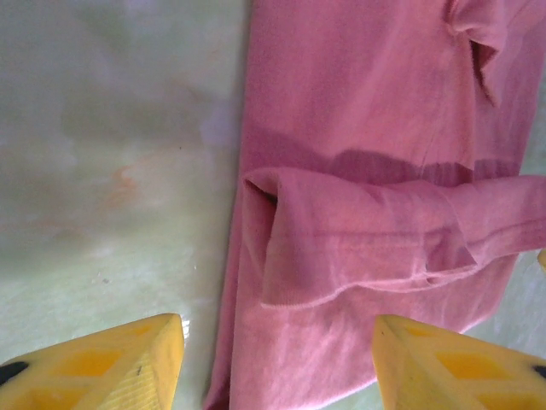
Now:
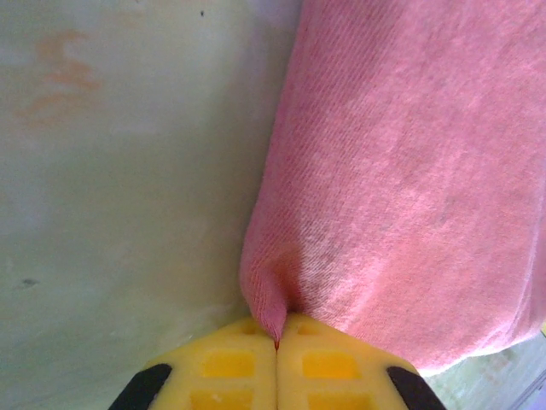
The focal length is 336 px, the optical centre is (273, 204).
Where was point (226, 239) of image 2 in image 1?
[205, 256]
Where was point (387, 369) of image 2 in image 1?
on the gripper
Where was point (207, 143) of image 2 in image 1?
[189, 206]
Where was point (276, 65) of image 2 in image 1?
[222, 163]
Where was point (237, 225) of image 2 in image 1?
[211, 248]
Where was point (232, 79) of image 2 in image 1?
[199, 174]
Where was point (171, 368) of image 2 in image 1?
on the gripper
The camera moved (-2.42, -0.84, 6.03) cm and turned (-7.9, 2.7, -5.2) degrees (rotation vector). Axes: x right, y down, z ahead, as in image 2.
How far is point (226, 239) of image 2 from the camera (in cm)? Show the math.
Match in image 1: (205, 256)
Lens distortion: small
Without the rotation = (205, 256) rotated by (7.9, -2.7, 5.2) degrees = (187, 203)
Shift in x = 187 - 226 = -39 px
Pixels from centre = 187 - 273 = -86 px
Depth = (focal length * move right - pixels from centre * move ahead) / shift = (336 * (-2.42) - (-86) * 6.03) / (-39) = (-813.12 - (-518.58)) / (-39) = -294.54 / (-39) = 7.6 cm
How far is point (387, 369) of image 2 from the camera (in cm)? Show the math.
Match in image 1: it moves with the camera, so can't triangulate
Depth by eye ≈ 6.2 cm
